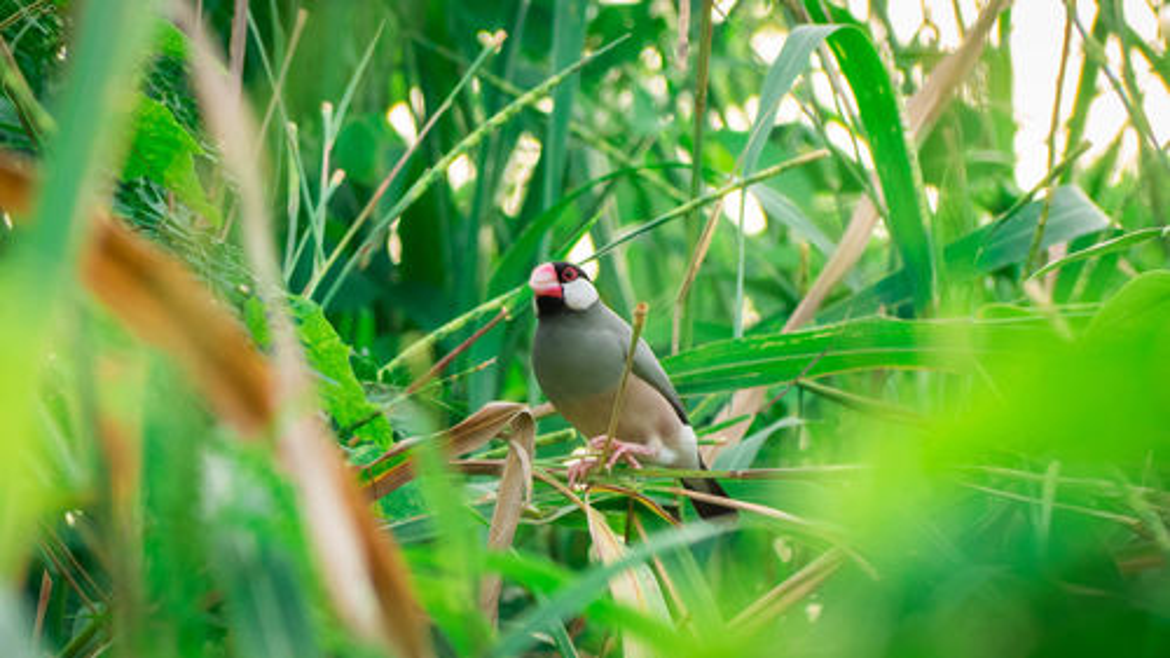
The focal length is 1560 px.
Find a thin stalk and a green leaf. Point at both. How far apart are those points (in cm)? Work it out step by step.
Thin stalk: pixel (1051, 148), depth ≈ 69.1 cm
Green leaf: pixel (836, 352), depth ≈ 65.4 cm
Offset in the image plane ≈ 13.6 cm
Depth offset = 69.1 − 65.4 = 3.7 cm
Distance = √(offset in the image plane² + depth offset²) = √(13.6² + 3.7²) = 14.1 cm
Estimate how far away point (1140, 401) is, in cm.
35.1
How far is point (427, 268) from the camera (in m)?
0.936
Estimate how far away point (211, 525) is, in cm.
41.0
